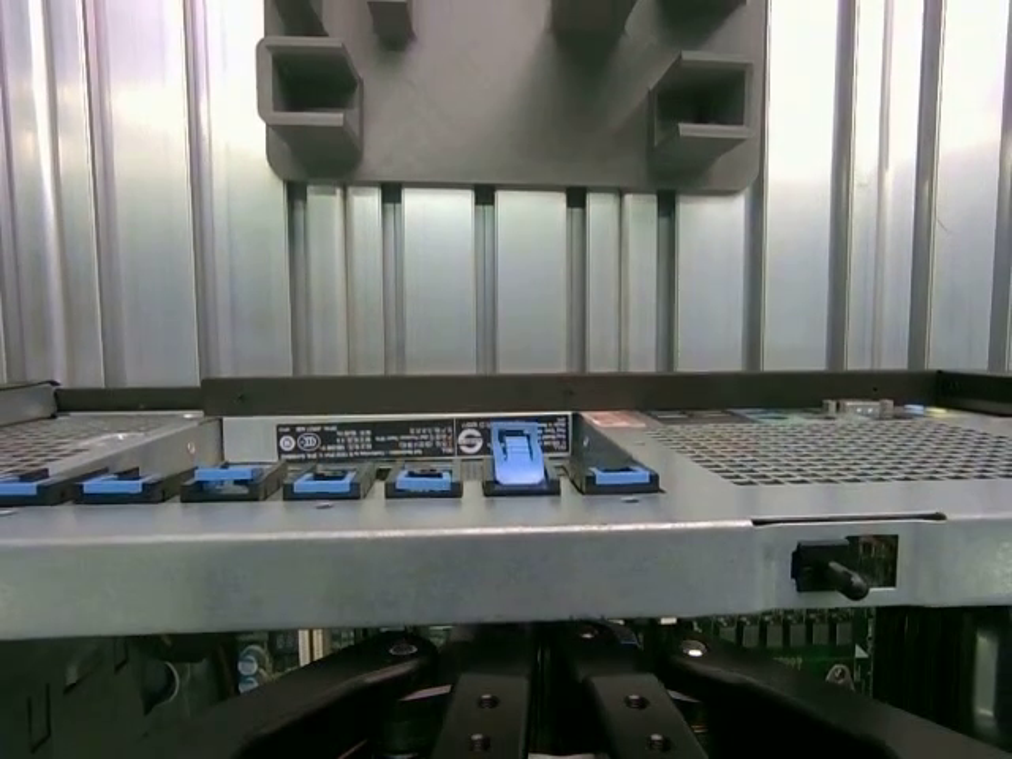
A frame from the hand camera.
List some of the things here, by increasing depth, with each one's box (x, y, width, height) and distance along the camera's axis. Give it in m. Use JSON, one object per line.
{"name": "metal server chassis", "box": [0, 373, 1012, 266], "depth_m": 0.108}
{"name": "blue latch", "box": [82, 474, 70, 21], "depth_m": 0.122}
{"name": "blue latch", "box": [193, 466, 69, 18], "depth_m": 0.125}
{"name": "blue latch", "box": [293, 470, 63, 25], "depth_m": 0.125}
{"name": "blue latch", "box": [395, 468, 57, 25], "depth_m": 0.127}
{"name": "blue latch", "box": [590, 465, 61, 22], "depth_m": 0.129}
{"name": "blue latch", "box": [490, 422, 56, 63], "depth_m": 0.140}
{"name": "gray plastic bracket", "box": [258, 0, 510, 193], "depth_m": 0.263}
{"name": "green circuit board", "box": [683, 609, 191, 85], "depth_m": 0.269}

